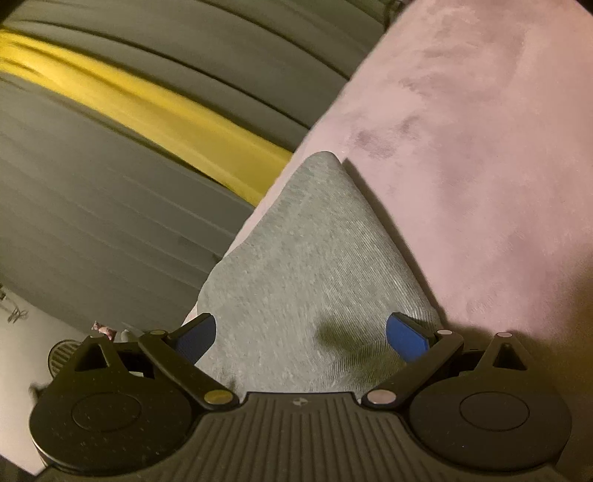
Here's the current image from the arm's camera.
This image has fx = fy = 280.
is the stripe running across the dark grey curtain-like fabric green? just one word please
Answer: yellow
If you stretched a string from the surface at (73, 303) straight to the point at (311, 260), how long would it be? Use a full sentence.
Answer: The actual distance between the surface at (73, 303) and the point at (311, 260) is close to 2024 mm.
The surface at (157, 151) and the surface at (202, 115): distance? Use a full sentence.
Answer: The real-world distance between the surface at (157, 151) and the surface at (202, 115) is approximately 264 mm.
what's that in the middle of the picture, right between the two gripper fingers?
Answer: it's a piece of grey ribbed fabric, folded or bunched up.
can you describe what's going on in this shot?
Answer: a black gripper with blue pads on its fingers is reaching toward a piece of grey cloth. the cloth is lying on a soft pink surface, and behind it there's dark grey pleated fabric with a yellow band. the whole view is tilted.
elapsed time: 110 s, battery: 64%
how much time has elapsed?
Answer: 110 seconds
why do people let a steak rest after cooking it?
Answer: resting helps the meat hold onto its juices so less runs out when you cut it.
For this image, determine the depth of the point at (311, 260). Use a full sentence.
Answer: From the lens, the point at (311, 260) is about 242 mm away.
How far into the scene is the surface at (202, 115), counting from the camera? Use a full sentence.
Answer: In this image, the depth of the surface at (202, 115) is roughly 929 mm.
